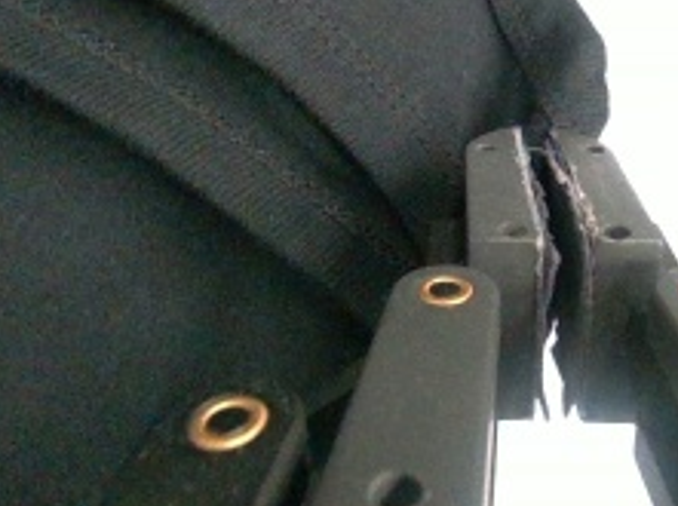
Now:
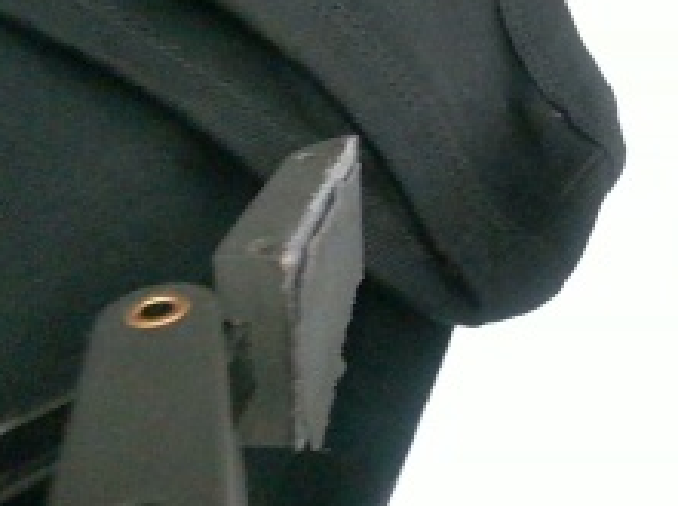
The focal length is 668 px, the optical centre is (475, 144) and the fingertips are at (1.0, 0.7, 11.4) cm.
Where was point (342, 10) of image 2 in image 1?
out of view
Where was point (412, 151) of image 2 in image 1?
[399, 161]
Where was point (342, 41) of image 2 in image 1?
[306, 36]
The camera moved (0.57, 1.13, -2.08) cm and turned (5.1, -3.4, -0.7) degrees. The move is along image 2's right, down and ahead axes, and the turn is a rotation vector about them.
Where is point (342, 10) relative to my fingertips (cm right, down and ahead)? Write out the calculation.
Match in image 1: out of view, so can't triangulate
Depth ≈ 12.7 cm
Right of the camera = (x - centre x) × depth / focal length = (342 - 475) × 12.7 / 668 = -2.5 cm
Down from the camera = (y - centre y) × depth / focal length = (10 - 144) × 12.7 / 668 = -2.5 cm
Offset = (right, down, depth) - fingertips = (-2.5, -2.5, 12.7) - (1.0, 0.7, 11.4) = (-3.5, -3.2, 1.3) cm
If I closed now, would that point be between the fingertips? no
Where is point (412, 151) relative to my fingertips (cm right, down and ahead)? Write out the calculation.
Match in image 1: (399, 161)
Lens distortion: small
Without the rotation = (399, 161) rotated by (-5.1, 3.4, 0.7) degrees = (438, 220)
Shift in y = 220 - 151 = 69 px
Pixels from centre = 220 - 144 = 76 px
Depth = (focal length × move down - pixels from centre × move ahead) / shift = (668 × 1.13 - 76 × (-2.08)) / 69 = (754.84 - (-158.08)) / 69 = 912.92 / 69 = 13.2 cm
Right of the camera = (x - centre x) × depth / focal length = (412 - 475) × 13.2 / 668 = -1.2 cm
Down from the camera = (y - centre y) × depth / focal length = (151 - 144) × 13.2 / 668 = 0.1 cm
Offset = (right, down, depth) - fingertips = (-1.2, 0.1, 13.2) - (1.0, 0.7, 11.4) = (-2.2, -0.6, 1.8) cm
If I closed now, would that point be between the fingertips? no
